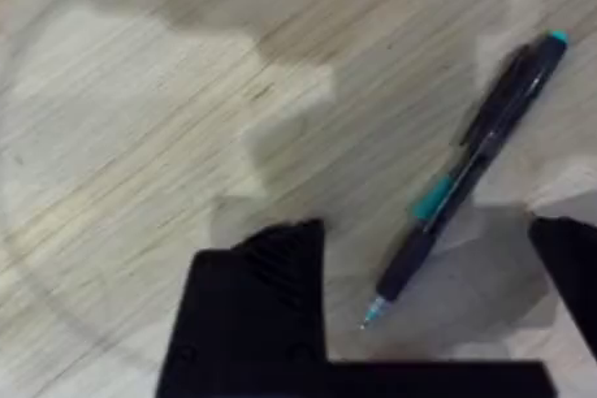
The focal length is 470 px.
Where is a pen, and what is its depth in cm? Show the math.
Position in the image: (530, 68)
Endpoints: (364, 317), (555, 31)
Size in pixels = sqrt((555 - 364)**2 + (317 - 31)**2) = 344 px
True size ~ 14.3 cm
Depth = focal length * true size / size in pixels = 470 * 14.3 / 344 = 19.5 cm
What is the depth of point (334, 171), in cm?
20.2
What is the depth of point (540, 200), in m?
0.210
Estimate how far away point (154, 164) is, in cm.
19.7
